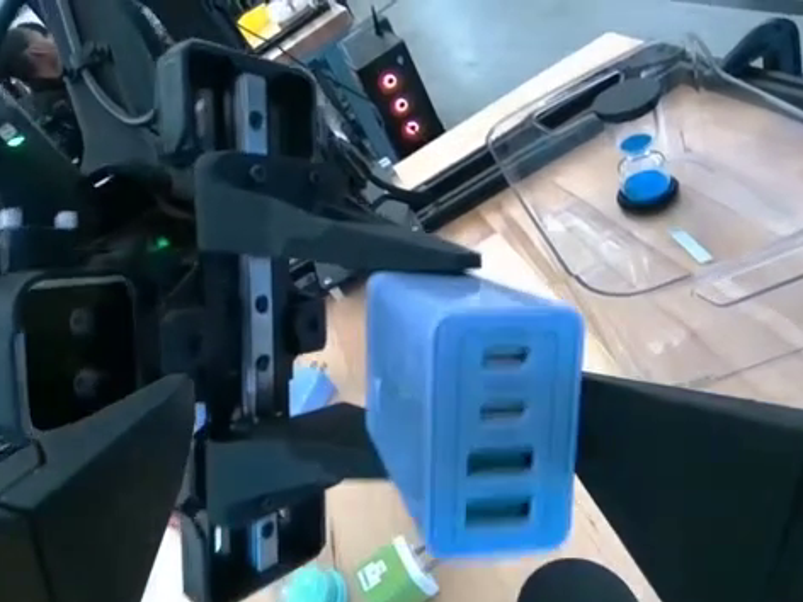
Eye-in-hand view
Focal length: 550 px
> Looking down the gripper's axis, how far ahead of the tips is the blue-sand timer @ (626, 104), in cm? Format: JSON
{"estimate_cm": 34}
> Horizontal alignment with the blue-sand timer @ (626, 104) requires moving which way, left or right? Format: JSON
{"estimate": "right"}
